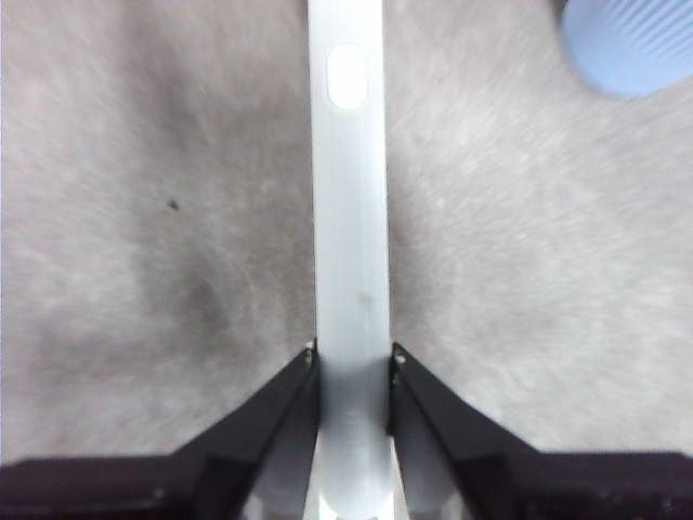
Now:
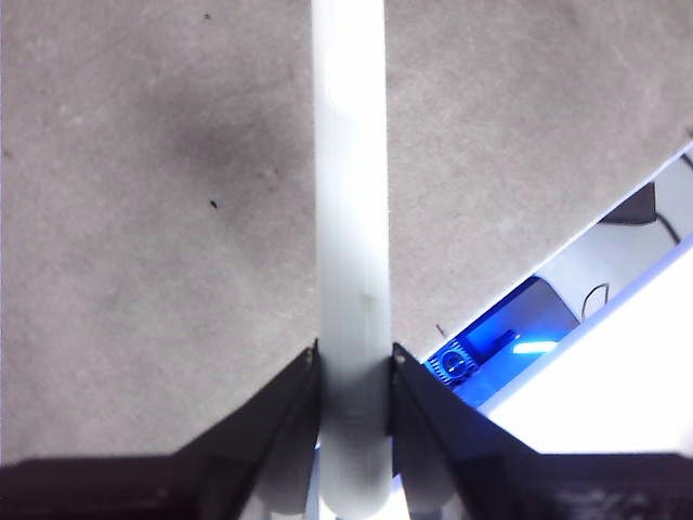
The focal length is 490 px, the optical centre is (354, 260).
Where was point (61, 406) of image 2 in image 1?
out of view
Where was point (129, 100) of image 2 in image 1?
[5, 328]
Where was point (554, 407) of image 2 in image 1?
out of view
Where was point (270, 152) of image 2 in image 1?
hidden
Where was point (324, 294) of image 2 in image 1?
moved
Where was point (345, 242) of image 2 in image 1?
moved
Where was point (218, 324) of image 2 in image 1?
out of view
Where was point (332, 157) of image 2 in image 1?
moved
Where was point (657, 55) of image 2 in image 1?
out of view
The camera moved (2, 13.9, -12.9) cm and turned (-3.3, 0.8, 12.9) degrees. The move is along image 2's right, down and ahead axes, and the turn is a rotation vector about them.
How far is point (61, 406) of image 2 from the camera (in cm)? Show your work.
In image 1: out of view, so can't triangulate
Depth ≈ 27.9 cm
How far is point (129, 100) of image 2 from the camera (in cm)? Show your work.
In image 1: (5, 328)
Lens distortion: small
With the camera's turn undone = (5, 328) rotated by (3.3, -0.8, -12.9) degrees = (19, 377)
Parallax in y = 377 − 100 = 277 px
Pixels from centre = 377 − 260 = 117 px
Depth = (focal length × move down − pixels from centre × move ahead) ÷ parallax = (490 × 13.9 − 117 × (-12.9)) ÷ 277 = (6811 − (-1509.3)) ÷ 277 = 8320.3 ÷ 277 = 30.0 cm
